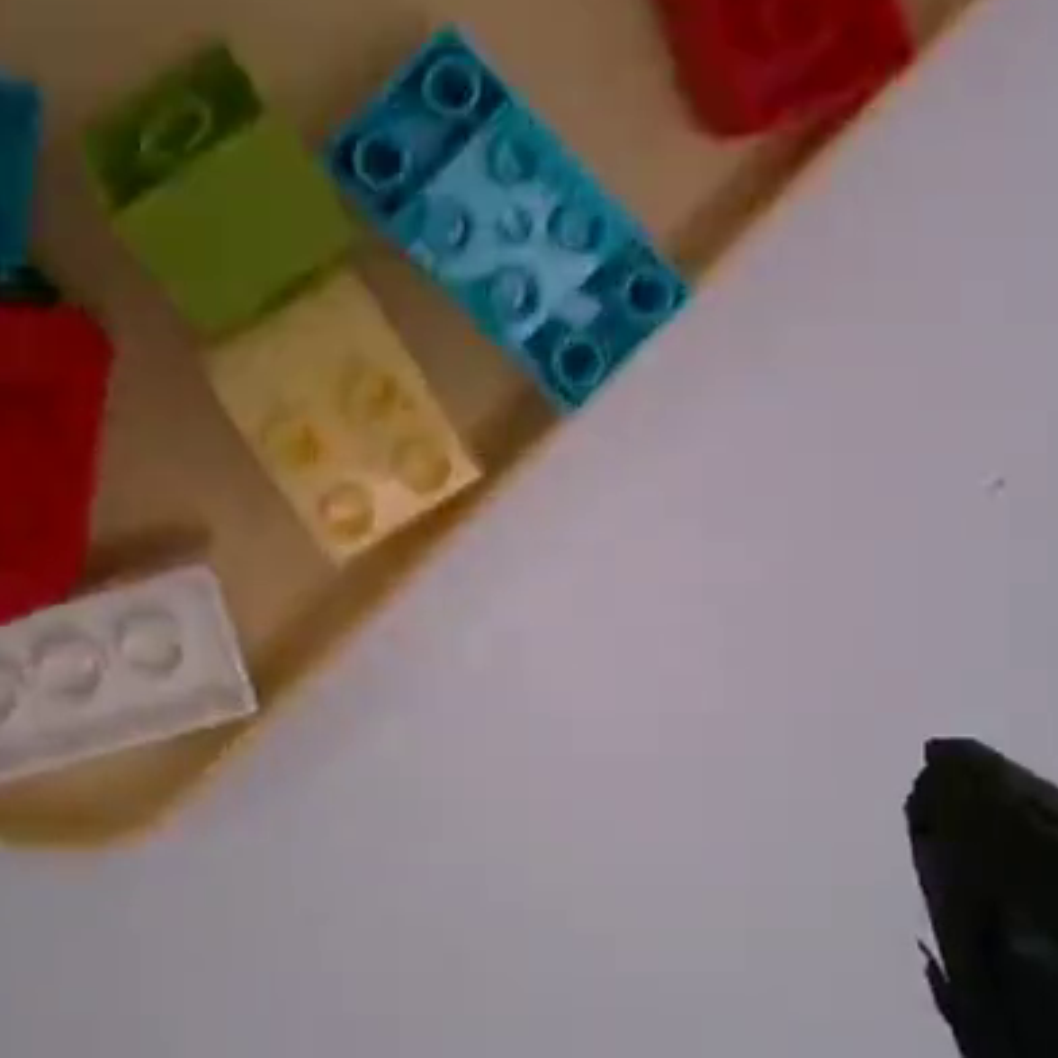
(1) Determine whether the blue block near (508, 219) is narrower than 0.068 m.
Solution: Yes.
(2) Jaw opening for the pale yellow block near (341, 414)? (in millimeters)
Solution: Something like 33 mm.
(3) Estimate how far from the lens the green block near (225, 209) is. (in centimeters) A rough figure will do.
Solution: About 17 cm.
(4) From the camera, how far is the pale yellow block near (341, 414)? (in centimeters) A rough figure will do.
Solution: The depth is 19 cm.
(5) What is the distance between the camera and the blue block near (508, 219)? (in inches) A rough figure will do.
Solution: Approximately 7 in.
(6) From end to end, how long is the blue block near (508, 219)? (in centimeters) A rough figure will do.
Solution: Maybe 6 cm.
